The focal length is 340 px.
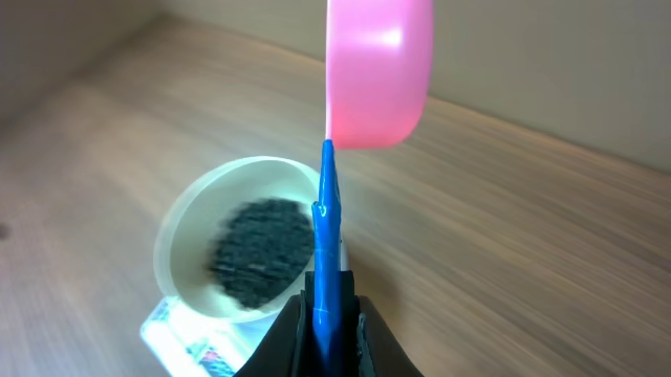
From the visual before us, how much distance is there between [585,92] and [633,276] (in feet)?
0.621

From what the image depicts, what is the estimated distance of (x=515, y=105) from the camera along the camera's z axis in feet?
1.392

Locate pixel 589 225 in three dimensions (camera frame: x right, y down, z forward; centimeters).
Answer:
(26.5, 3.9, 34.7)

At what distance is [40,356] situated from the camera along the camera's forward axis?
40.2 centimetres

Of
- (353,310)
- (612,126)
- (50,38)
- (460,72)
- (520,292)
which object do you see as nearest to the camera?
(353,310)

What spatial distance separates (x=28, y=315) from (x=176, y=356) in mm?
251

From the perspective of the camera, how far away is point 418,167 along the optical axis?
43.4cm

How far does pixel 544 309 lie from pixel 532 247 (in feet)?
0.205

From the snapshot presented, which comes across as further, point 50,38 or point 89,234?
point 50,38

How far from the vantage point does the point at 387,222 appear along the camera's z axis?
400mm

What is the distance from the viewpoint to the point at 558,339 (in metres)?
0.299

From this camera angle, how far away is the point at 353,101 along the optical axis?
12.3cm

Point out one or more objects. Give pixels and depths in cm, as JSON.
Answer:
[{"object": "pink scoop", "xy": [380, 68], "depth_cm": 11.6}]

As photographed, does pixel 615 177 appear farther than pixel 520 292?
Yes

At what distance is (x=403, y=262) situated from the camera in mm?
369

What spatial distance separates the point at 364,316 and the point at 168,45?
874 mm

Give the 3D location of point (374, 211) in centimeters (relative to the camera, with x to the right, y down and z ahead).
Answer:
(5.2, 2.8, 41.3)

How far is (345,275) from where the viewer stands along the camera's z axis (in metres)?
0.090
